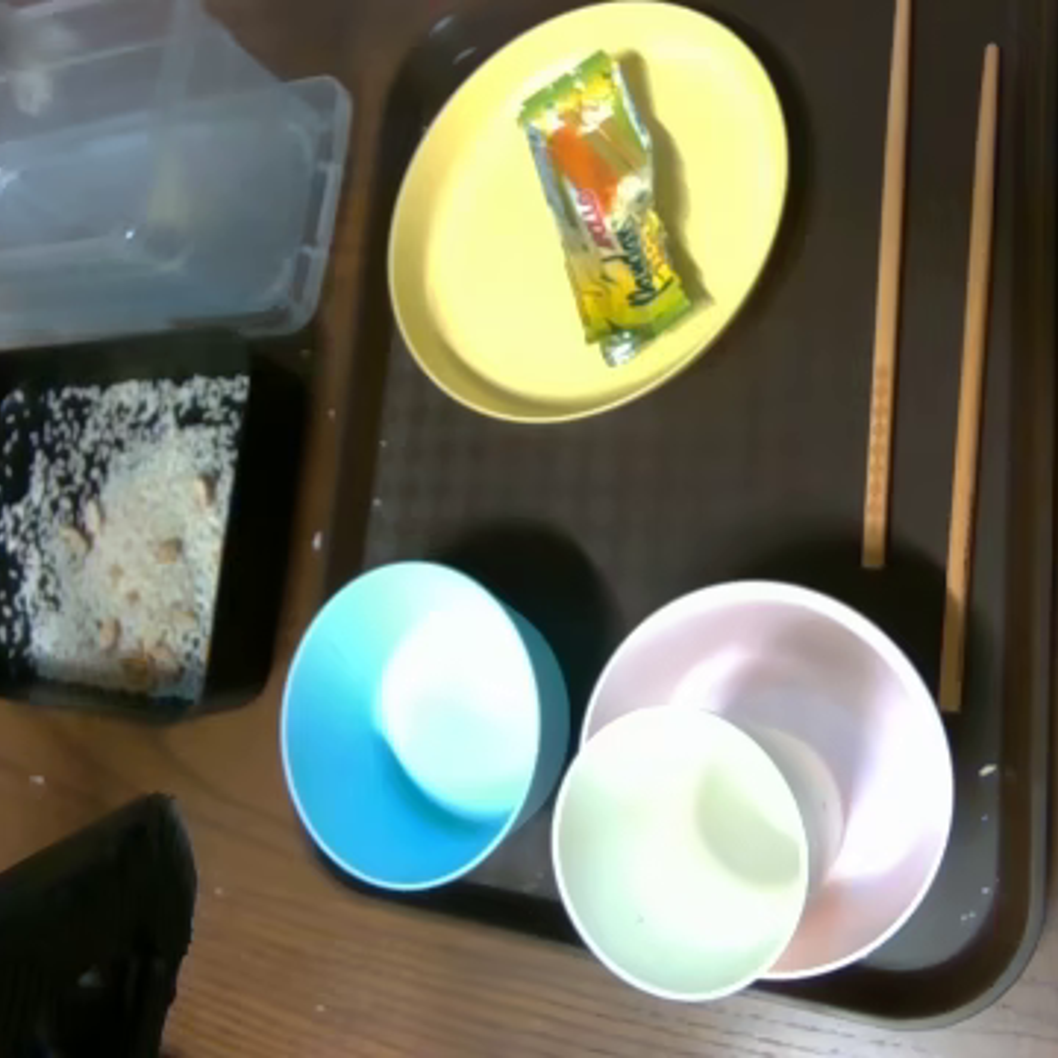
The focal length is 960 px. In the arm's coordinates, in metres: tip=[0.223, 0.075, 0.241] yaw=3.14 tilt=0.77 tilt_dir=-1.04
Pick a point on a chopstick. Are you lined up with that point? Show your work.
Chopstick: at (991, 60)
Where the gripper would land if lowered straight down: (926, 779)
Error right in the picture ≈ 0.035 m
Error up in the picture ≈ 0.250 m
Picture right, in the arm's axes = (cos(yaw), sin(yaw)) = (cos(3.14), sin(3.14)) = (-1.000, 0.002)
Picture up, in the arm's axes = (-sin(yaw), cos(yaw)) = (-0.002, -1.000)
Move = error right × picture right + error up × picture up = 0.035 × (-1.000, 0.002) + 0.250 × (-0.002, -1.000) = (-0.036, -0.250) m
Target = tip + move = (0.223, 0.075) + (-0.036, -0.250) = (0.187, -0.175) m
Distance to move = √((-0.036)² + (-0.250)²) = 0.253 m
Lined up (within 0.02 m)? 0.253 ≥ 0.02, so no
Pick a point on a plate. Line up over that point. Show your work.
Plate: at (504, 351)
Where the gripper would land if lowered straight down: (926, 779)
Error right in the picture ≈ -0.170 m
Error up in the picture ≈ 0.176 m
Picture right, in the arm's axes = (cos(yaw), sin(yaw)) = (cos(3.14), sin(3.14)) = (-1.000, 0.002)
Picture up, in the arm's axes = (-sin(yaw), cos(yaw)) = (-0.002, -1.000)
Move = error right × picture right + error up × picture up = -0.170 × (-1.000, 0.002) + 0.176 × (-0.002, -1.000) = (0.170, -0.176) m
Target = tip + move = (0.223, 0.075) + (0.170, -0.176) = (0.393, -0.101) m
Distance to move = √(0.170² + (-0.176)²) = 0.245 m
Already lined up (within 0.02 m)? 0.245 ≥ 0.02, so no
